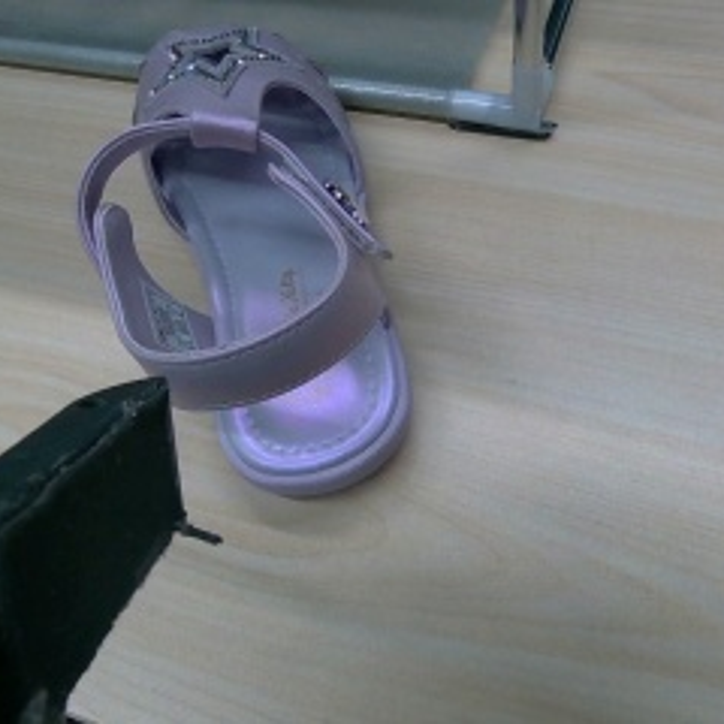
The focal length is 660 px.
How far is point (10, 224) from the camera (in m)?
0.241
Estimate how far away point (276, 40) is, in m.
0.223
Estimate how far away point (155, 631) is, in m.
0.162
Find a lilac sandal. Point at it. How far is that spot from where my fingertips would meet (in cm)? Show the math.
Where the fingertips would meet: at (476, 399), depth ≈ 11.2 cm
Lilac sandal: at (291, 363), depth ≈ 14.1 cm
Ahead = object depth - fingertip depth = 14.1 - 11.2 = 2.9 cm
Right of the fingertips ≈ -3.7 cm
Down from the fingertips ≈ -0.6 cm
Distance = √(ahead² + right² + down²) = √(2.9² + (-3.7)² + (-0.6)²) = 4.7 cm
